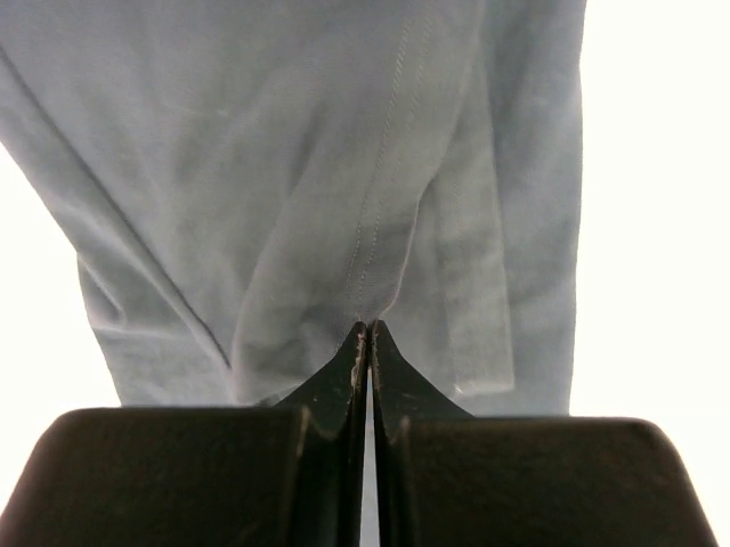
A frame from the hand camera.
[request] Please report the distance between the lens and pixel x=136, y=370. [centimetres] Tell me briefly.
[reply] From the lens, pixel x=136, y=370 is about 19.3 cm away.
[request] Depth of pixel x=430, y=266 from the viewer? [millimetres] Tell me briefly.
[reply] From where the picture was taken, pixel x=430, y=266 is about 157 mm away.
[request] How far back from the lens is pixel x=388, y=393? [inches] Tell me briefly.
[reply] Pixel x=388, y=393 has a depth from the camera of 3.4 in.
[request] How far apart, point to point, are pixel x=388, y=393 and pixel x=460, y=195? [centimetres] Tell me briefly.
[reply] Between pixel x=388, y=393 and pixel x=460, y=195, the distance is 8.2 cm.
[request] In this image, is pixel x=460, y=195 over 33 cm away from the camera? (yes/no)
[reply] no
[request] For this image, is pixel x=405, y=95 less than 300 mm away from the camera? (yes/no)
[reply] yes
